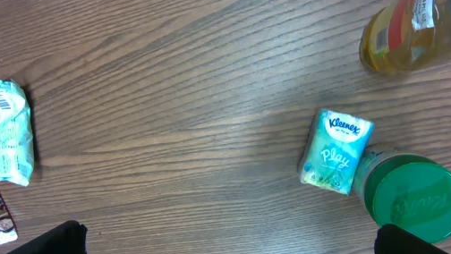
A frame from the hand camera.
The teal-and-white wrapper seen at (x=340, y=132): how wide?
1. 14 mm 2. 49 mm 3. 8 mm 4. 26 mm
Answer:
2
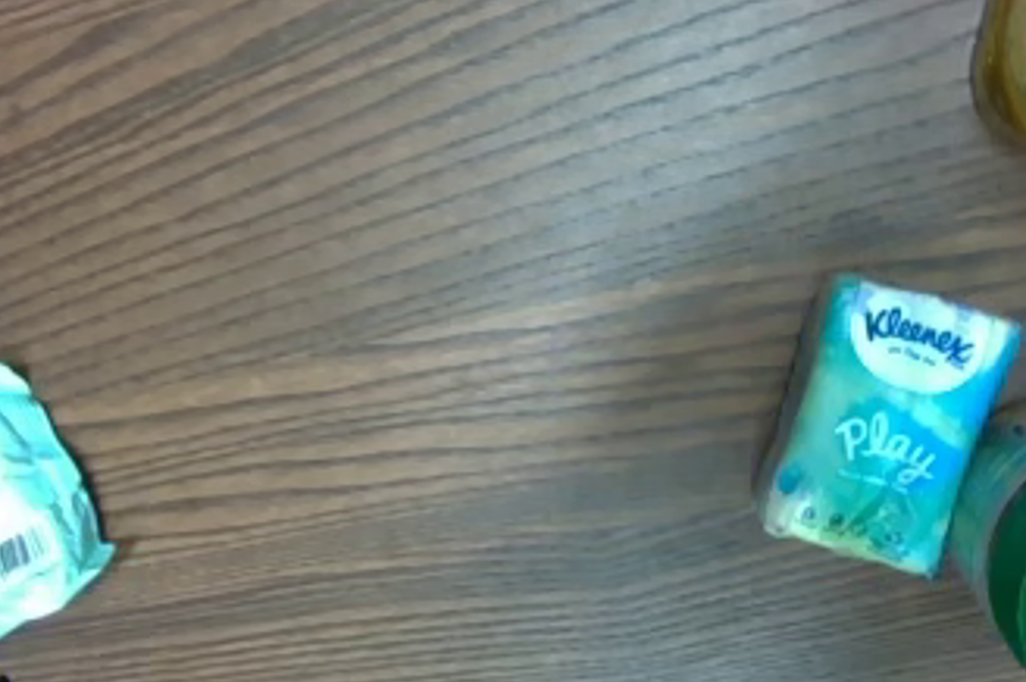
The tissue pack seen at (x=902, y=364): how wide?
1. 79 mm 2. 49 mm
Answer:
2
